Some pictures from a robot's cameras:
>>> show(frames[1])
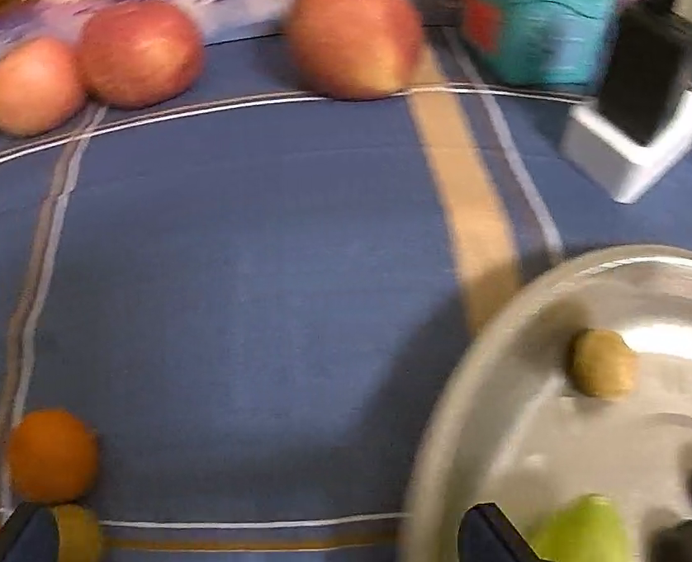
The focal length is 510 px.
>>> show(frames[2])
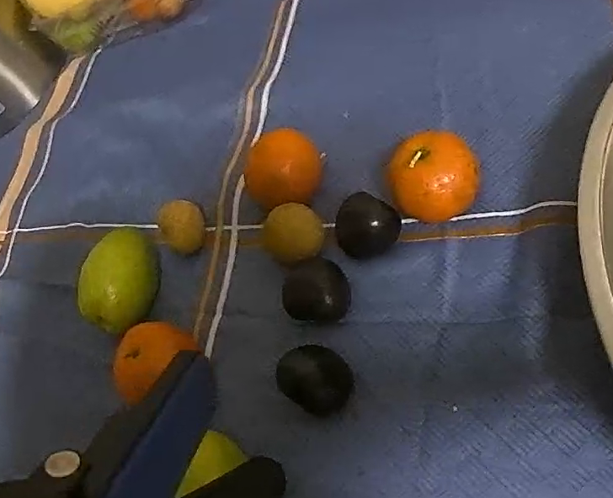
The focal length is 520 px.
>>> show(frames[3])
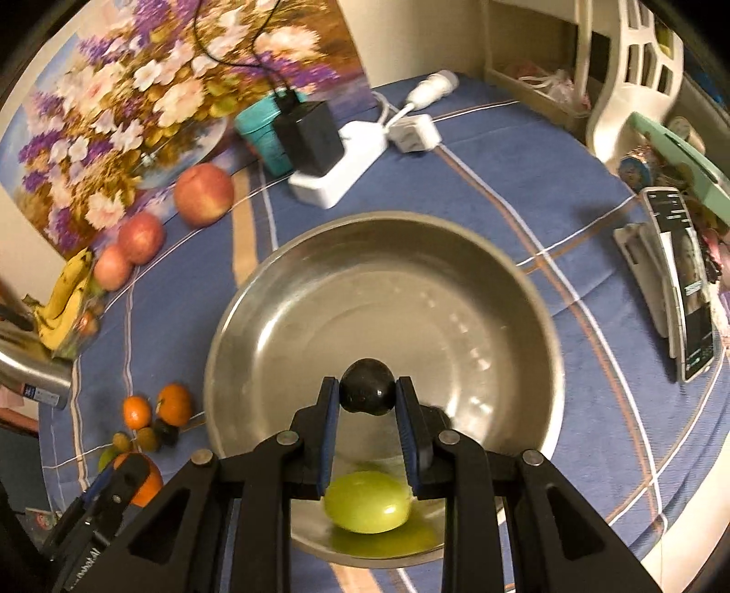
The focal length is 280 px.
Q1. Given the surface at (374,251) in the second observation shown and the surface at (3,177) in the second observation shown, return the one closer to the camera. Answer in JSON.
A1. {"value": "surface at (374,251) in the second observation shown"}

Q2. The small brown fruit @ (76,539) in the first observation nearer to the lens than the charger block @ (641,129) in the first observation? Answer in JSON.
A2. {"value": true}

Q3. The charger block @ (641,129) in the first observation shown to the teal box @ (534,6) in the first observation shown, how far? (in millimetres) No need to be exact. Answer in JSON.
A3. {"value_mm": 88}

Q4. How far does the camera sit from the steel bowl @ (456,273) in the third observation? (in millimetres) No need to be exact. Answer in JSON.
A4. {"value_mm": 188}

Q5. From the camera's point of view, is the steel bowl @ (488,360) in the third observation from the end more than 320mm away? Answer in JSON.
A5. {"value": false}

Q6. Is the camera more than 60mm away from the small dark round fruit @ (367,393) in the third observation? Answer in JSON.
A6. {"value": true}

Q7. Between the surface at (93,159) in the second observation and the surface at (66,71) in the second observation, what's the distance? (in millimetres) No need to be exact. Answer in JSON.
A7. {"value_mm": 159}

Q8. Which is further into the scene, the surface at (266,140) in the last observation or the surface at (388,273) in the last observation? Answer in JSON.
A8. {"value": "surface at (266,140) in the last observation"}

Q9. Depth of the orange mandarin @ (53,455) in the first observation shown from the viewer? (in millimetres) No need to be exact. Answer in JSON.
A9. {"value_mm": 144}

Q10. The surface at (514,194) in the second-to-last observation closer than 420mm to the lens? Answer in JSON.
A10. {"value": true}

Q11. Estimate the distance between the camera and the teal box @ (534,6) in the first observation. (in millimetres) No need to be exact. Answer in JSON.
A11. {"value_mm": 239}

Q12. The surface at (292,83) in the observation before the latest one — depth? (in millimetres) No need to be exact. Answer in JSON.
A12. {"value_mm": 276}

